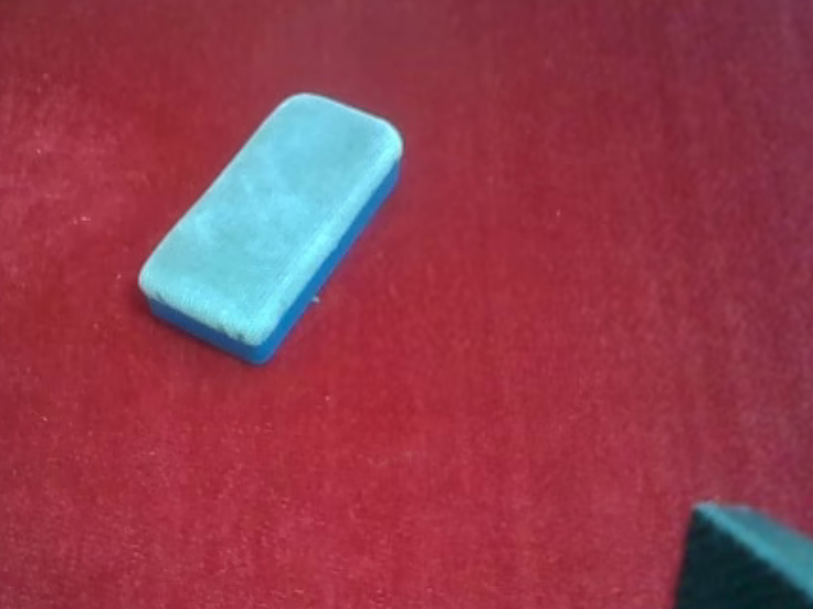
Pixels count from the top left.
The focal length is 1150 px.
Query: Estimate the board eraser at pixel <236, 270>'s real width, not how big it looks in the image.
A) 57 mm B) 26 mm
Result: A)
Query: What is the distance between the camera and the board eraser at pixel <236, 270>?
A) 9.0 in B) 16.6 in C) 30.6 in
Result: B)
